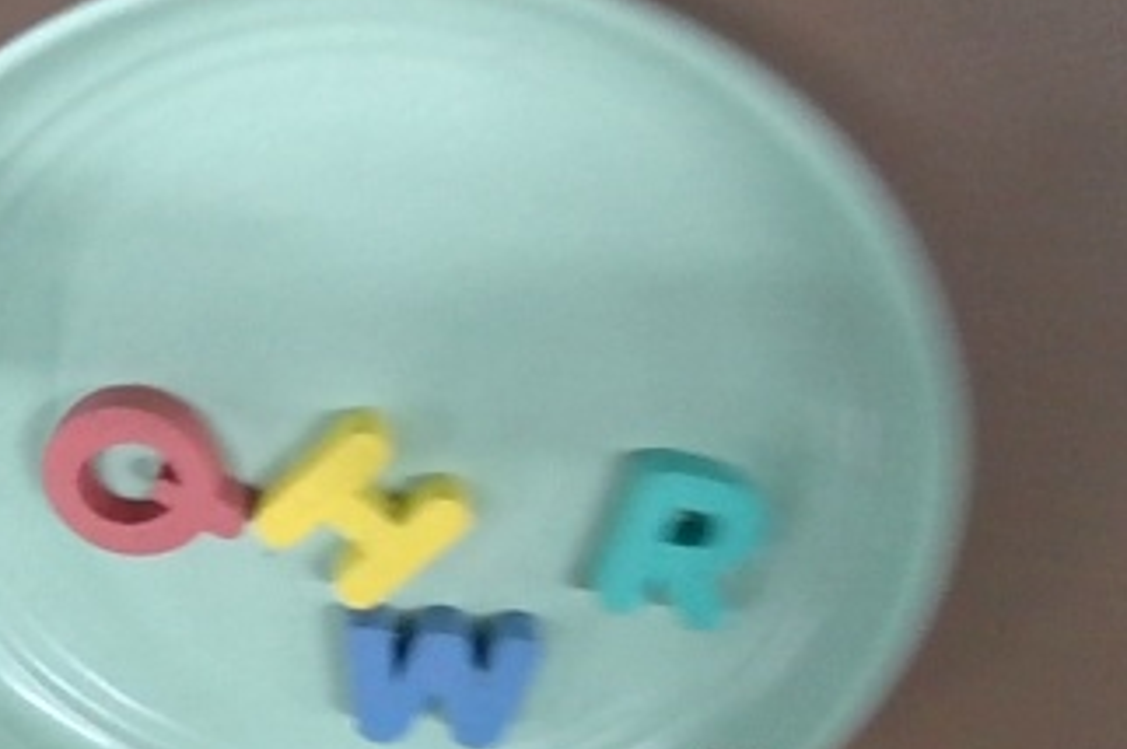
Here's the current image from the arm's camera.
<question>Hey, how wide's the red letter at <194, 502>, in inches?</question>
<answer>About 1.3in</answer>
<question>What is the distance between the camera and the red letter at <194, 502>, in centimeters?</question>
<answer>About 25.3cm</answer>
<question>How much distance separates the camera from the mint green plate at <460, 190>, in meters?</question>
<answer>About 0.233m</answer>
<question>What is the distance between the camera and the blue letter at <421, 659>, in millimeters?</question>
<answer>About 269mm</answer>
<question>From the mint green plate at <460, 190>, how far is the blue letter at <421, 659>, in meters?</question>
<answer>About 0.097m</answer>
